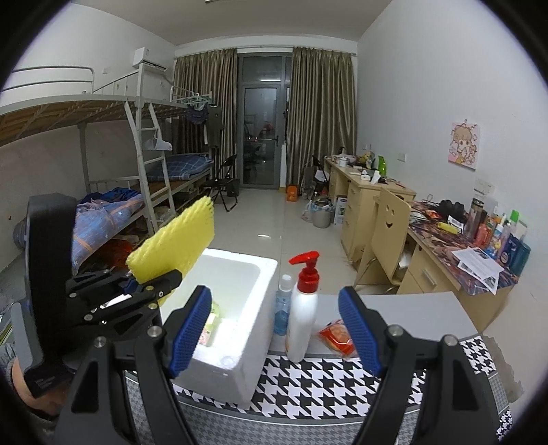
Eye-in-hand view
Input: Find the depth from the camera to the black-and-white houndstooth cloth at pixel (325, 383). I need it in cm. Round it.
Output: Depth: 26 centimetres.
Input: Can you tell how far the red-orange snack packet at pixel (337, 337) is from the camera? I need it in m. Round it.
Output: It's 0.33 metres away.
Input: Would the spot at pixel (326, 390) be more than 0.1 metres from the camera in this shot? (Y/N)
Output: Y
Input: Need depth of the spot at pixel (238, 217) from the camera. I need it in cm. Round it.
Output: I'd say 269 centimetres.
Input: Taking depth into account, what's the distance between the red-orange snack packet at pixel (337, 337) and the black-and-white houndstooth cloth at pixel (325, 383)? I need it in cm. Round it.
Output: Roughly 9 centimetres.
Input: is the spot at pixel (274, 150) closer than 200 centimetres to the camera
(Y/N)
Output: N
